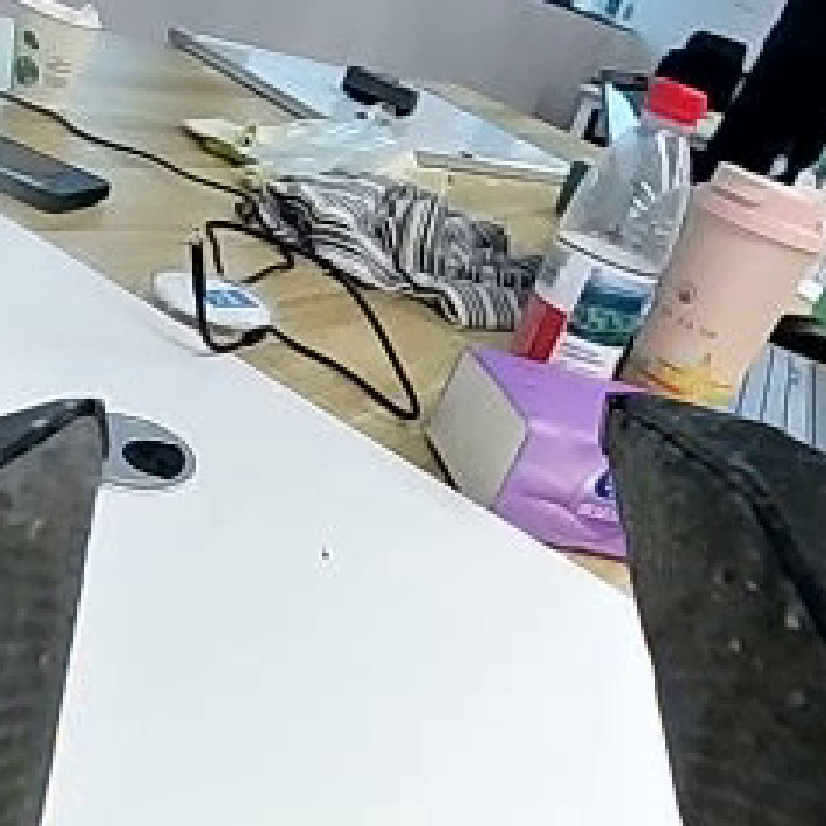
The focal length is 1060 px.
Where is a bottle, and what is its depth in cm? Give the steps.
Position in the image: (631, 208)
Edges: (567, 205), (671, 246)
Span in pixels = √((671 − 567)² + (246 − 205)²) = 112 px
Real span ≈ 6.2 cm
Distance from the camera = focal length × real span / span in pixels = 1060 × 6.2 / 112 = 58.7 cm
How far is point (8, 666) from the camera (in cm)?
7.9
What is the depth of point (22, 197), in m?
0.70
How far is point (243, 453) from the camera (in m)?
0.48
